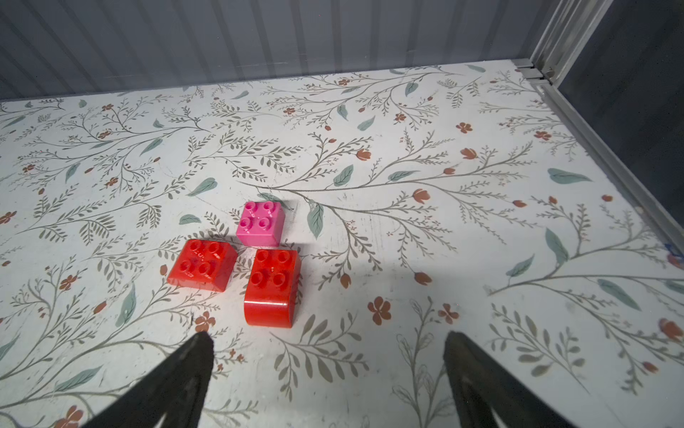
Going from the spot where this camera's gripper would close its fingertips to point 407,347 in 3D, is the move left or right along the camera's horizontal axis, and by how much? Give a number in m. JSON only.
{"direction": "right", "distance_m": 0.049}

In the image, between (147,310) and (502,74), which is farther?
(502,74)

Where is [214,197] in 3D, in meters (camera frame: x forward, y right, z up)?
(0.247, -0.120, 0.012)

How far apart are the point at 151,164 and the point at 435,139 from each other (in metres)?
0.330

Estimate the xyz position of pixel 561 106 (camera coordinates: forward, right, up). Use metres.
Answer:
(0.282, 0.273, 0.114)

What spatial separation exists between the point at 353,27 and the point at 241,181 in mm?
265

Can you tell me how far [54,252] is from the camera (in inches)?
8.84

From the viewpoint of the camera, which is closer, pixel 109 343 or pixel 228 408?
pixel 228 408

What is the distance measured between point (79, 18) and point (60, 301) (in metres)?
0.394

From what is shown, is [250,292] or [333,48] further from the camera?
[333,48]

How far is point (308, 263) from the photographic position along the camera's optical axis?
19.6 cm

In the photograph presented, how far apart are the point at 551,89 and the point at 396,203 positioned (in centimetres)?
27.1

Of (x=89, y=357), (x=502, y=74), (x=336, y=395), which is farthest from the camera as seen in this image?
(x=502, y=74)

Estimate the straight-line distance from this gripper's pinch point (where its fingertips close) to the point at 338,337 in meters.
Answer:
0.075

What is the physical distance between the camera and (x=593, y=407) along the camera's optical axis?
0.434 ft

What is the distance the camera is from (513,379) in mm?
67

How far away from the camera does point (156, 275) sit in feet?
0.663

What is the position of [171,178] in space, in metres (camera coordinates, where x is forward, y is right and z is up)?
(0.269, -0.178, 0.032)

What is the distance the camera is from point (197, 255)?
0.189 m

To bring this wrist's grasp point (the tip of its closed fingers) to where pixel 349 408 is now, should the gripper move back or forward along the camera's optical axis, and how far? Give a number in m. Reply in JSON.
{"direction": "forward", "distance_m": 0.047}

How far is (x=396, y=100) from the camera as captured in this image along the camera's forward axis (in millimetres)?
316

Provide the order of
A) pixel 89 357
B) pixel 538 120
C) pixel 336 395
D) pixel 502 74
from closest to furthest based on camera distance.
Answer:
pixel 336 395, pixel 89 357, pixel 538 120, pixel 502 74

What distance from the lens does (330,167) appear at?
25.5 centimetres

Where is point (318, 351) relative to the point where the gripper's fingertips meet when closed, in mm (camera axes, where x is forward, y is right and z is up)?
(65, -9, -37)

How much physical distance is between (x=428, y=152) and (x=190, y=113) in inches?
12.91

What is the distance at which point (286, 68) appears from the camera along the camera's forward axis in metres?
0.388

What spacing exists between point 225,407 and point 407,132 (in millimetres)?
281
